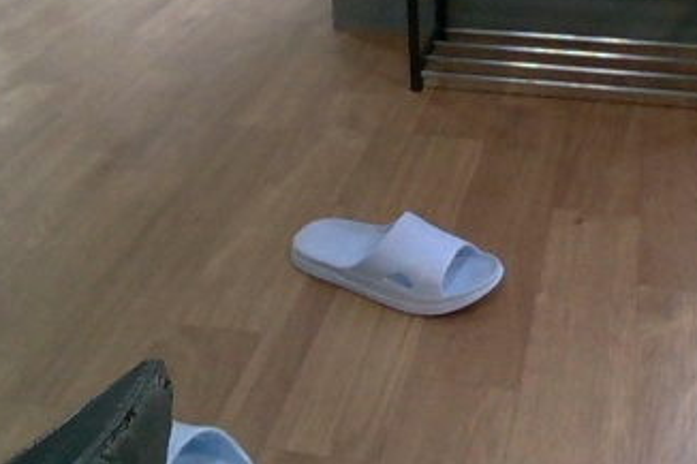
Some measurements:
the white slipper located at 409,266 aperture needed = 3.9 in
